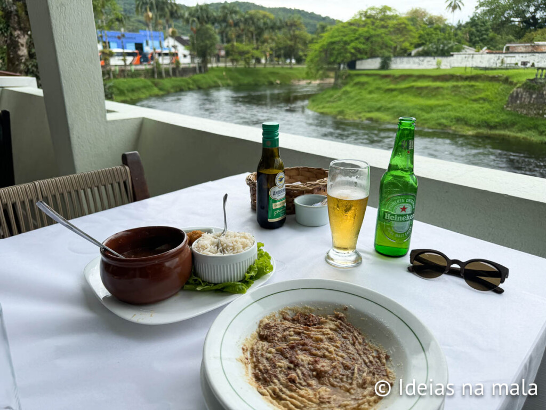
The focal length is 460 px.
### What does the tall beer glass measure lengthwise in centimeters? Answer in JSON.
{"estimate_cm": 17.0}

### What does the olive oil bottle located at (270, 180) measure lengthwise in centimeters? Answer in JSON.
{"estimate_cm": 19.0}

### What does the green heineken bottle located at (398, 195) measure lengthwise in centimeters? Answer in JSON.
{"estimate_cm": 22.3}

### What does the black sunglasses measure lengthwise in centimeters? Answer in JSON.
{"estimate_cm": 14.9}

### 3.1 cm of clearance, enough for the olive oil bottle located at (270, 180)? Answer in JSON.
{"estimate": false}

